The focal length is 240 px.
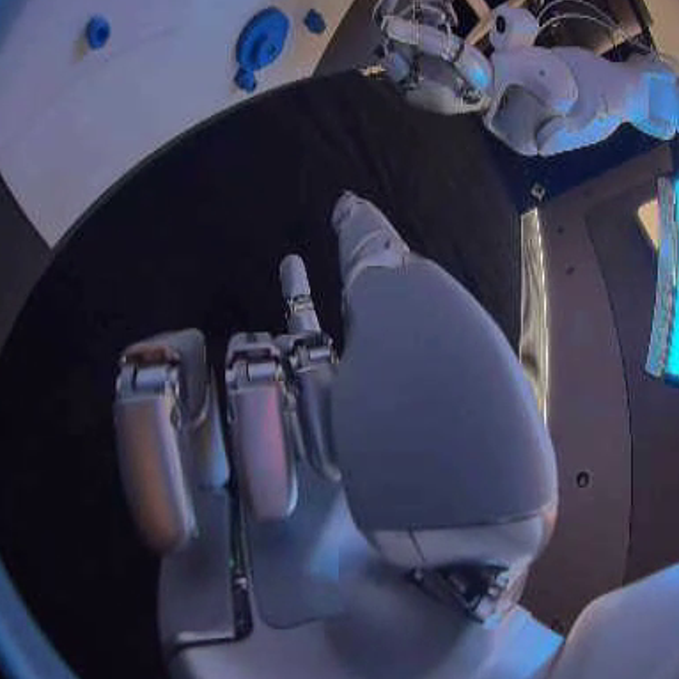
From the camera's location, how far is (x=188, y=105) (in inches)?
6.48

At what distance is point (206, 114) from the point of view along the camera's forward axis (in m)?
0.197

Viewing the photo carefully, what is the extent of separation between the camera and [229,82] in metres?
0.183

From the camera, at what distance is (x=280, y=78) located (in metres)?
0.247
